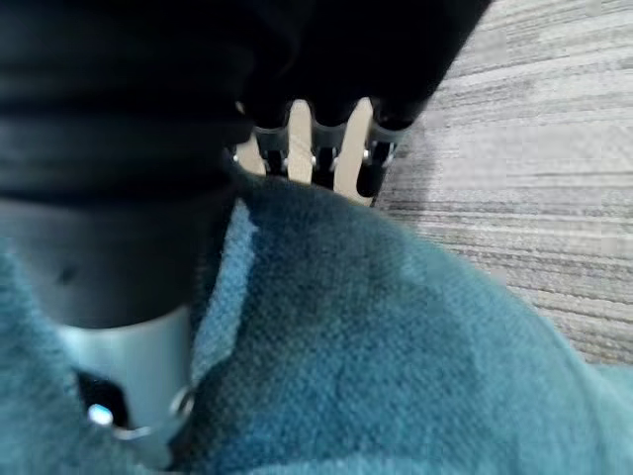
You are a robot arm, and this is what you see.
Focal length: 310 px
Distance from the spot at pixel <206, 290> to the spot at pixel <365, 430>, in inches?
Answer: 2.0 in
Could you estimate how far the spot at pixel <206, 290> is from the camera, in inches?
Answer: 3.2 in
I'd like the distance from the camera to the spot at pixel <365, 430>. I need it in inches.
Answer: 2.7 in
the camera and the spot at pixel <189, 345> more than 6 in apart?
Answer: no
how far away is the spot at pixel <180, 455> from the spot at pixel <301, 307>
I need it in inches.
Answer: 1.7 in
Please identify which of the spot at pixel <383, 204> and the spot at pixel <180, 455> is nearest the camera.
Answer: the spot at pixel <180, 455>
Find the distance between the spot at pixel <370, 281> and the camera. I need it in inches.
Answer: 3.5 in
